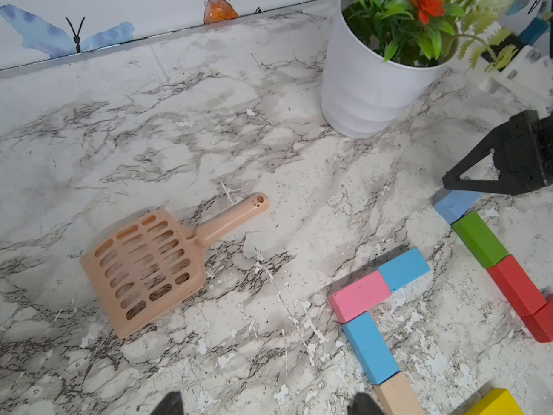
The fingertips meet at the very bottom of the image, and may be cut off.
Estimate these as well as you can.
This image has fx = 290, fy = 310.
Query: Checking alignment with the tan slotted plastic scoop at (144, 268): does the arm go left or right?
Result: left
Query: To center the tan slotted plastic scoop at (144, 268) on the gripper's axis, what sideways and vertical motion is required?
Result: left by 4.4in; down by 2.1in
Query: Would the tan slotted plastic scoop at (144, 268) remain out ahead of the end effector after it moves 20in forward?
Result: no
